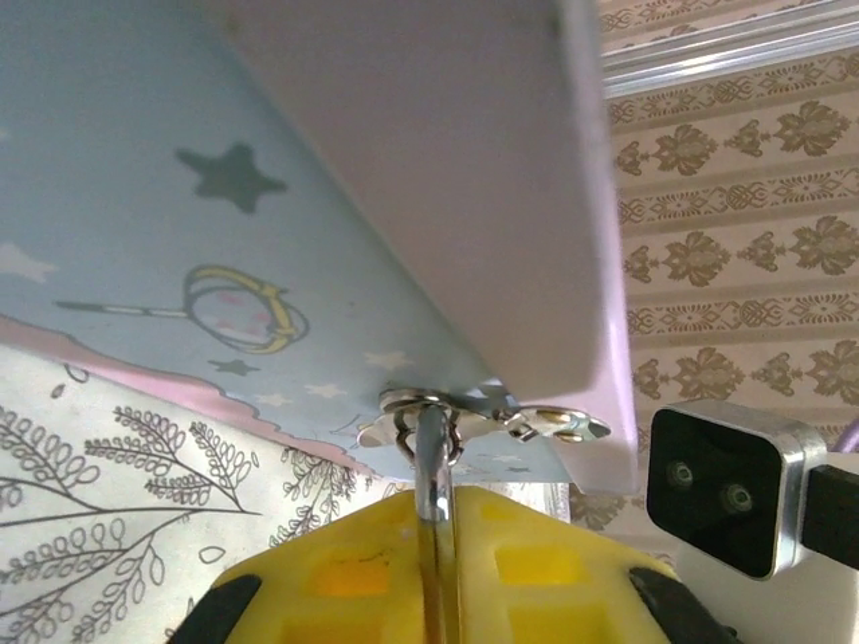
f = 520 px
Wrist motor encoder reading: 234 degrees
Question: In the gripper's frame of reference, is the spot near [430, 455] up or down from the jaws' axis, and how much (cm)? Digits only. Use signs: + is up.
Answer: 1.8

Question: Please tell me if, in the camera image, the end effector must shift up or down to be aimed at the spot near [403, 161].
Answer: up

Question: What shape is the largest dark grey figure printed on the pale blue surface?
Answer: A star

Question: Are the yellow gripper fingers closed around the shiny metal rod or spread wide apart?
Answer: Closed around it

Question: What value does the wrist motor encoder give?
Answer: 234 degrees

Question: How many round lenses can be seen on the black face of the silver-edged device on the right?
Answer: Two

